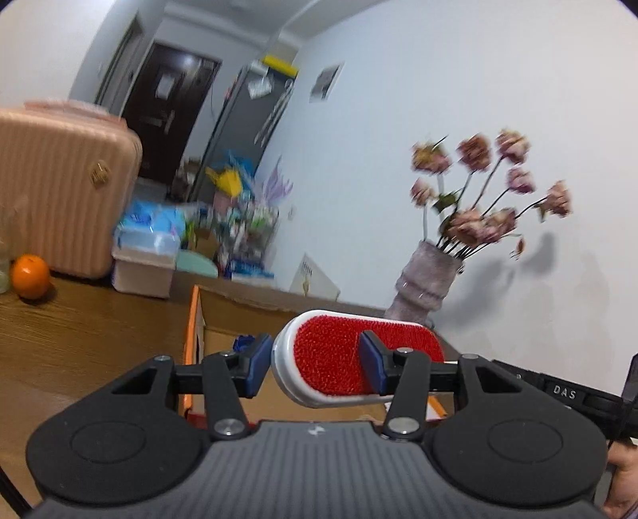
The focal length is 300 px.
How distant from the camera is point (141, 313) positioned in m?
0.38

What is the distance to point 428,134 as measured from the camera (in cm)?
106.4

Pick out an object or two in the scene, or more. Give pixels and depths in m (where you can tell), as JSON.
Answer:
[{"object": "orange", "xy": [30, 276]}, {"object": "pink suitcase", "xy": [60, 192]}, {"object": "wooden table", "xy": [88, 327], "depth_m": 0.295}]

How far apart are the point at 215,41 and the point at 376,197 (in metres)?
4.06

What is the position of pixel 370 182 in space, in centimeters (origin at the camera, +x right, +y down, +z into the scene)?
(24.1, -38.8, 133.1)

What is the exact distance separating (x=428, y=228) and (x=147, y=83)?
4.42 metres

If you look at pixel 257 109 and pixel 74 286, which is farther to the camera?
pixel 257 109

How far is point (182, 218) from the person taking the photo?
47.6cm

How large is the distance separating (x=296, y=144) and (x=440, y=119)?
1380 millimetres

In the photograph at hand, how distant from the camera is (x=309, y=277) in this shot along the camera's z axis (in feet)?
5.16

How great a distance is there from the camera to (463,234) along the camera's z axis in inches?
19.94

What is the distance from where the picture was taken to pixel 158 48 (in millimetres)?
2994

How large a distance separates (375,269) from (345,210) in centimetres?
40.3

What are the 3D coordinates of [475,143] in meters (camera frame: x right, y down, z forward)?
(0.294, -0.228, 0.469)

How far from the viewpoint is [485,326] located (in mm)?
737

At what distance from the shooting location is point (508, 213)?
549mm

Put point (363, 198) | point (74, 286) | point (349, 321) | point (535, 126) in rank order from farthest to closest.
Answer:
1. point (363, 198)
2. point (535, 126)
3. point (74, 286)
4. point (349, 321)

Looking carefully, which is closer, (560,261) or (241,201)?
(560,261)
